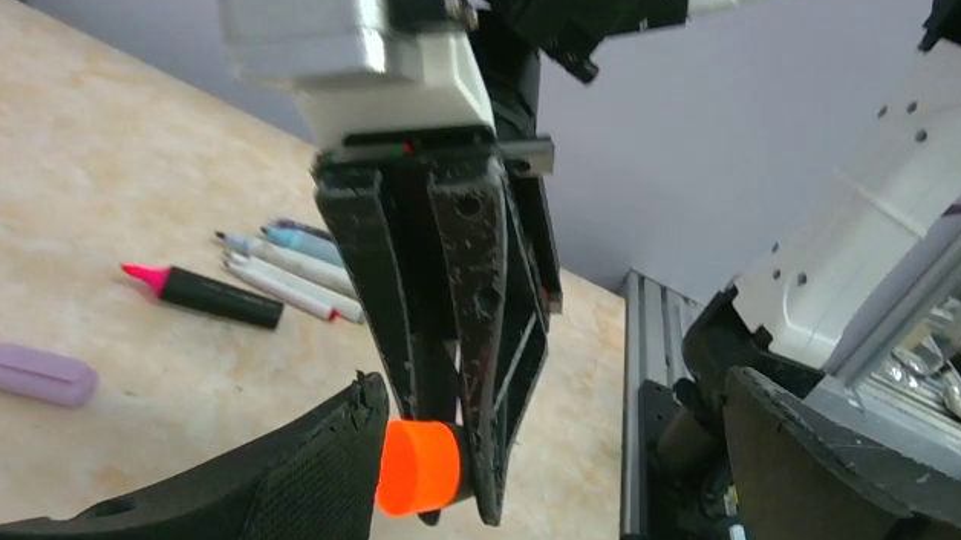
Tell me the gap between the fingertips and the purple pen located at (23, 370).
(A) 31.6 cm (B) 15.9 cm (C) 125.1 cm (D) 62.9 cm
A
Do we move right or left to line up with the orange cap?
(A) right (B) left
B
The orange cap — depth?
(A) 9.9 cm (B) 18.3 cm
B
